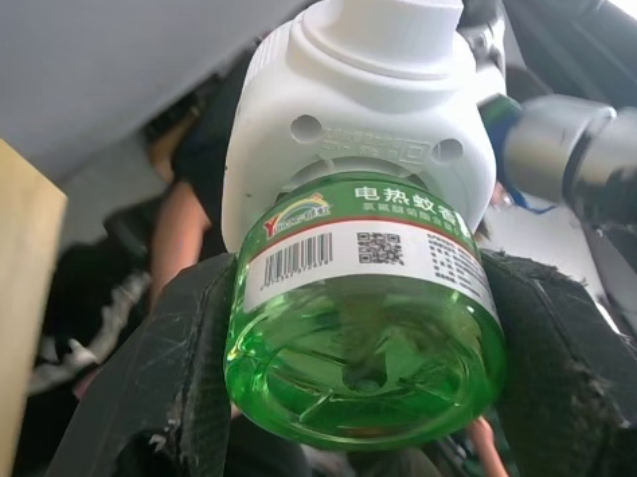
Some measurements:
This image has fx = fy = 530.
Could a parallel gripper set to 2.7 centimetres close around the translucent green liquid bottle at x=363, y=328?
No.

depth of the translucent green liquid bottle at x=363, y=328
7.4 centimetres.

